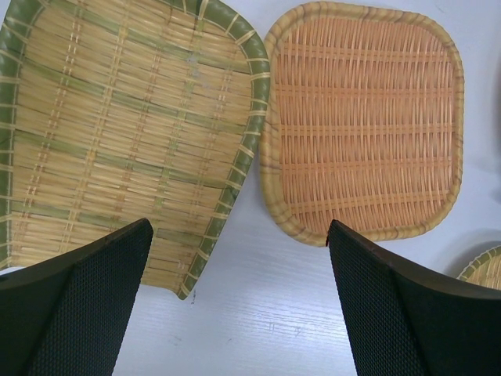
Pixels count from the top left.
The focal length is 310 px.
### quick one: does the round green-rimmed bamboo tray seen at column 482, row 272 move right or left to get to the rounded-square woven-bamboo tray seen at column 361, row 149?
left

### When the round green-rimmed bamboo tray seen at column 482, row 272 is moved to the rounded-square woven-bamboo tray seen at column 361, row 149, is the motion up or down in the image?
up

